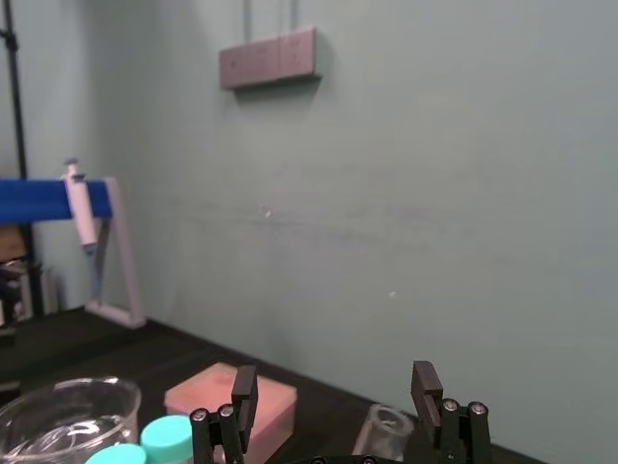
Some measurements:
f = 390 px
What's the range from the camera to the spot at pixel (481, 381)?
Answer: 0.699 metres
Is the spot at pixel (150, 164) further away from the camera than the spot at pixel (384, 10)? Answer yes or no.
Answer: Yes
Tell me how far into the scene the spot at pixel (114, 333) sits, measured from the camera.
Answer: 0.692 metres
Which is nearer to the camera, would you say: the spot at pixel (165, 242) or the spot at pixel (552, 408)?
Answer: The spot at pixel (552, 408)
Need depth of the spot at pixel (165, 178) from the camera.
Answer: 1.132 metres
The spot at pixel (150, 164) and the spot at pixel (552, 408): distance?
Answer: 1.137 metres
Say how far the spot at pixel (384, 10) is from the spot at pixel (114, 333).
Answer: 0.769 metres
